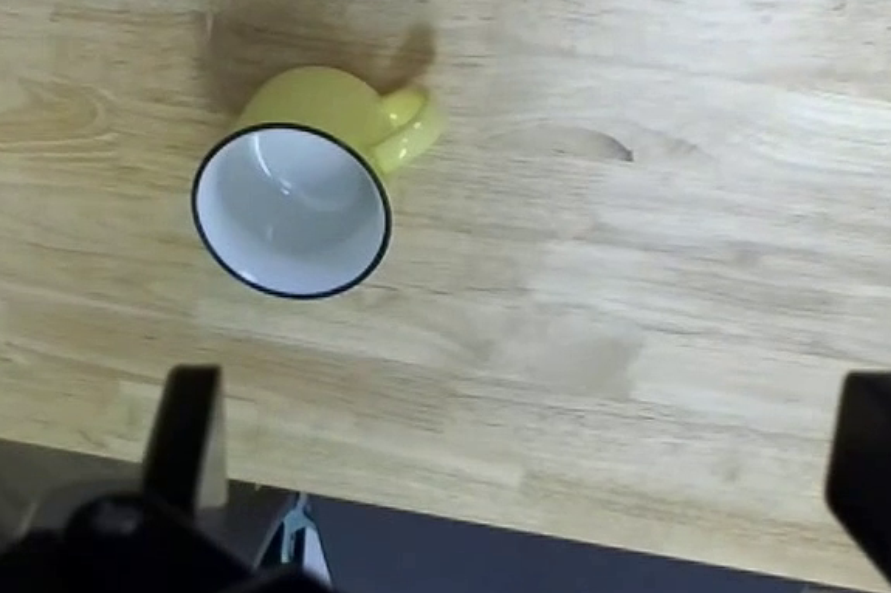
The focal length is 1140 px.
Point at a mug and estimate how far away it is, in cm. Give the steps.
Location: (292, 203)
Edge pixels: (255, 286), (354, 76)
Span in pixels = √((354 − 255)² + (286 − 76)²) = 232 px
True span ≈ 11.5 cm
Distance = focal length × true span ÷ span in pixels = 1140 × 11.5 ÷ 232 = 56.5 cm
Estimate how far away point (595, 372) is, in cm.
66.0
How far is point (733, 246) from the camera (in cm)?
60.0
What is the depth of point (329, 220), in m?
0.605
